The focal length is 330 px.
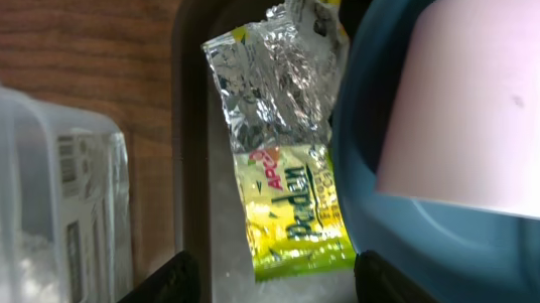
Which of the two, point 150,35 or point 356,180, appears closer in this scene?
point 356,180

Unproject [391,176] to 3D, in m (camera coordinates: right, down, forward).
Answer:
(0.048, 0.010, 0.127)

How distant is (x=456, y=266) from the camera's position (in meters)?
0.170

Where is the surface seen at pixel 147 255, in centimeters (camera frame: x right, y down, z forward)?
(-6.6, 5.6, 17.7)

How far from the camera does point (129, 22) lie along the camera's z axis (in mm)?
174

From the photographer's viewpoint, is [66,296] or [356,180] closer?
[66,296]

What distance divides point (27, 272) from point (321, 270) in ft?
0.430

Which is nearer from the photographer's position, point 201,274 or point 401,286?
point 401,286

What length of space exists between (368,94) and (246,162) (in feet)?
0.220

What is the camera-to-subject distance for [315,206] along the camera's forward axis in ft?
0.548

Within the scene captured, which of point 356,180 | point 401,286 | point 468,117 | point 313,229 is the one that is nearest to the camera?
point 401,286

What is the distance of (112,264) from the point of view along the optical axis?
0.494ft

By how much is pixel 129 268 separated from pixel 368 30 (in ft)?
0.540

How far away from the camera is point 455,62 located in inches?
4.61

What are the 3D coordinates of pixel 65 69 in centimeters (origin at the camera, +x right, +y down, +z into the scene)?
(-10.9, -4.4, 17.5)

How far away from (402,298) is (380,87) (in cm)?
11.4

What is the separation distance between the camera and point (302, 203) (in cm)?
16.6

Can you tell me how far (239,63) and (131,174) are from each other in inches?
3.28

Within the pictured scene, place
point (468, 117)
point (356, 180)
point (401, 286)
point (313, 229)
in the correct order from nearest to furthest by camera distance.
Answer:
1. point (401, 286)
2. point (468, 117)
3. point (356, 180)
4. point (313, 229)

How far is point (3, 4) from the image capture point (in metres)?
0.175

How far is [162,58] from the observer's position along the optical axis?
17.4 cm

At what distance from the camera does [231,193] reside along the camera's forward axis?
0.575ft
